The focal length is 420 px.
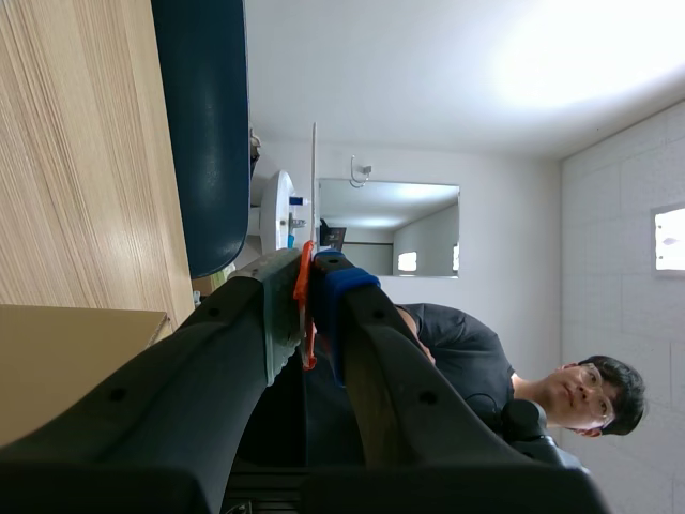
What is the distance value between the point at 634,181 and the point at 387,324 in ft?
8.398

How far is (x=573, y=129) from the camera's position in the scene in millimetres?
2277

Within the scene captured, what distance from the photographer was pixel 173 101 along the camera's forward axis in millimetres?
478

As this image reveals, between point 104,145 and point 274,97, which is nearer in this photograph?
point 104,145

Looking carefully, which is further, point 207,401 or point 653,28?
point 653,28

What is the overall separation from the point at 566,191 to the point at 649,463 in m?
1.596

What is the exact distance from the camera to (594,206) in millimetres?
2450

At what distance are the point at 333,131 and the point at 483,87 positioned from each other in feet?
3.081

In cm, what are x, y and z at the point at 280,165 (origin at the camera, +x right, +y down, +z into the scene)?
(-43.7, -57.3, 270.0)

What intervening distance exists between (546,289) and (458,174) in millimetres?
953

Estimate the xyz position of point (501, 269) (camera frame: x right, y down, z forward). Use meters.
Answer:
(0.999, 0.097, 2.740)

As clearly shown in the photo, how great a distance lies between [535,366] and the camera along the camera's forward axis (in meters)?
2.714

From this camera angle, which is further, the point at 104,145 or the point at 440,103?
the point at 440,103

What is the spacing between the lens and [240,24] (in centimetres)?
49.3

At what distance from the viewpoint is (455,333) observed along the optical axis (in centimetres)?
112.8

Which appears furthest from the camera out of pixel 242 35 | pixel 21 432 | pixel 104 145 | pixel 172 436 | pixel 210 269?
pixel 210 269

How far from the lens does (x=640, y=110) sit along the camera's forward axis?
2.012 meters

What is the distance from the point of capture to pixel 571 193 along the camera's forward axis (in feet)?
8.791

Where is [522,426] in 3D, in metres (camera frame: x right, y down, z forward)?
(0.401, 0.397, 0.958)

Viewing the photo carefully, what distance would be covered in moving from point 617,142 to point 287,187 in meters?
1.868

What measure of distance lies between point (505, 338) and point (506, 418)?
1841mm

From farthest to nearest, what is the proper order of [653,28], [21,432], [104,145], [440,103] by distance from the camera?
[440,103] > [653,28] > [104,145] > [21,432]

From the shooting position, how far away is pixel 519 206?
276.0 cm
